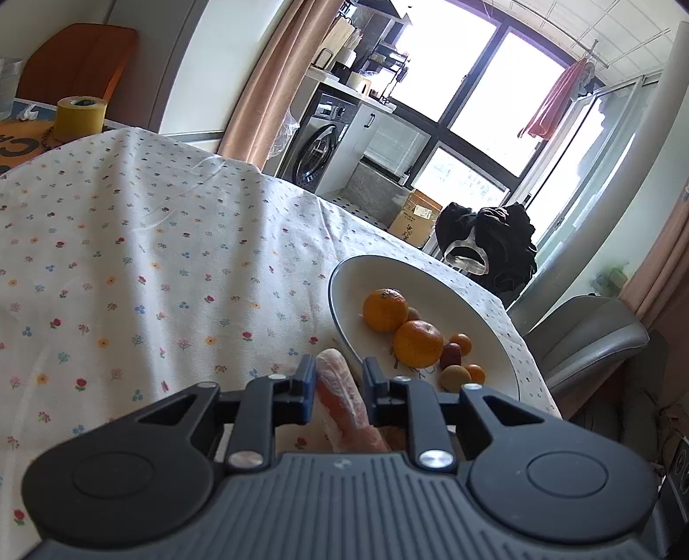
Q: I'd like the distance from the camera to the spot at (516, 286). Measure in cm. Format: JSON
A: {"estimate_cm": 112.7}
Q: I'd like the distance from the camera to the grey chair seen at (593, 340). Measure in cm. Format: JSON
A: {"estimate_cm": 86.4}
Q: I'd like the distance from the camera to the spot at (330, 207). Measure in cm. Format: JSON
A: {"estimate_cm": 48.1}
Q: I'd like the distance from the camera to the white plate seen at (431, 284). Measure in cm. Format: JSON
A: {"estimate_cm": 35.4}
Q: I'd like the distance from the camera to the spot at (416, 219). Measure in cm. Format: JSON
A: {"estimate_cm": 243.7}
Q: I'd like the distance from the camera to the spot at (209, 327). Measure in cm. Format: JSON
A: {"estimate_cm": 20.9}
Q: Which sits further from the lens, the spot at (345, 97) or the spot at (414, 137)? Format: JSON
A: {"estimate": "spot at (414, 137)"}
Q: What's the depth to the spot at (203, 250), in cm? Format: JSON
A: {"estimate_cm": 26.6}
